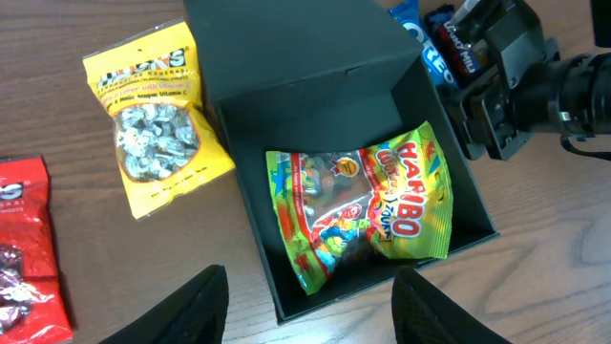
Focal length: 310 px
| L/R of the yellow packet located at (x=143, y=72) w.r.t. gripper | left |
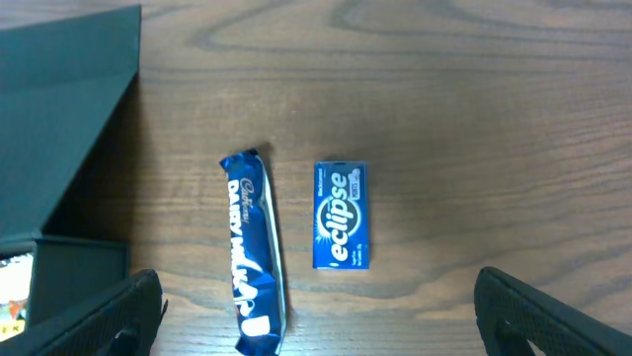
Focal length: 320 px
| L/R of the box located at (x=341, y=197) w.r.t. gripper | right |
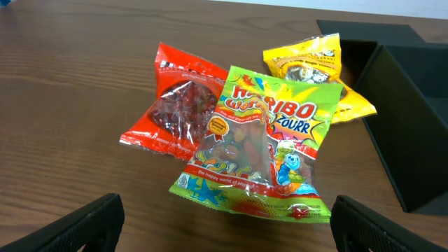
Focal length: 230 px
| L/R of the red packet located at (x=166, y=132) w.r.t. gripper | left |
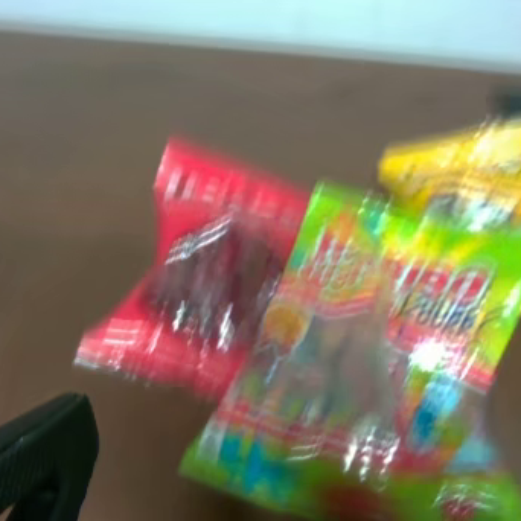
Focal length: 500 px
| L/R of the red packet located at (x=174, y=338) w.r.t. gripper | left |
